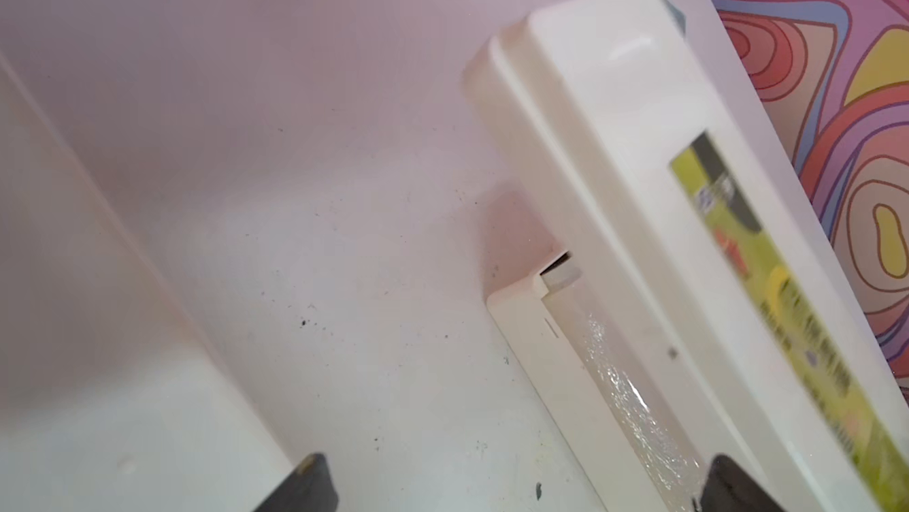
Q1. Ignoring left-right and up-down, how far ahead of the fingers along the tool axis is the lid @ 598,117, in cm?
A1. 6.6

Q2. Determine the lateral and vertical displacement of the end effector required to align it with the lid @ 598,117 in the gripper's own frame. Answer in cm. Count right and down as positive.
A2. [2.5, -5.4]

